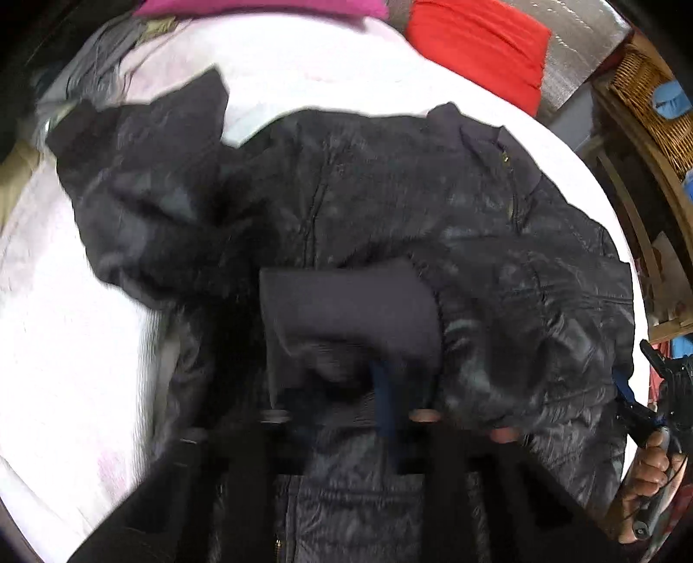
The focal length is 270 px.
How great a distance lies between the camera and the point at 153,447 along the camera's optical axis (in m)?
0.106

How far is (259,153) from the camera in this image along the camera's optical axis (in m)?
0.151

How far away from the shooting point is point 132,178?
3.29 inches

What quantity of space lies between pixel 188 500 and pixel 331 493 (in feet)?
0.290

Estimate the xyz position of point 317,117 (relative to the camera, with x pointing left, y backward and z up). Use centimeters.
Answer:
(2.1, -17.4, 14.2)

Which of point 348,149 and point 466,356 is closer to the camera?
point 466,356

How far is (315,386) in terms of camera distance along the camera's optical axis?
0.121 meters

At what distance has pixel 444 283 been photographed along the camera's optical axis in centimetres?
16.2

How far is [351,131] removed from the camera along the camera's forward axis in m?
0.179

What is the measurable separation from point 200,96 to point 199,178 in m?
0.074

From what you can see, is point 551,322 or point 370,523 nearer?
point 370,523

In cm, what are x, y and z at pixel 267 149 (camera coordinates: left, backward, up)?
(5.1, -15.2, 9.9)

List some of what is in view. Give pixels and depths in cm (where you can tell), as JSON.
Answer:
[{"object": "white bedspread", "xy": [65, 328]}, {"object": "wicker shelf", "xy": [650, 95]}, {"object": "red pillow", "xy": [477, 46]}, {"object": "magenta pillow", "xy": [260, 2]}, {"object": "large black quilted jacket", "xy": [390, 191], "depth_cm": 17.2}]

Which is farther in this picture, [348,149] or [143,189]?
[348,149]

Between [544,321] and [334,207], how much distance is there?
0.598 ft

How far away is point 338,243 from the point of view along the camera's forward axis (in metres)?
0.150

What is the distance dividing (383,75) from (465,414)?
0.419m

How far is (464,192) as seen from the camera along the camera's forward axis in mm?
190
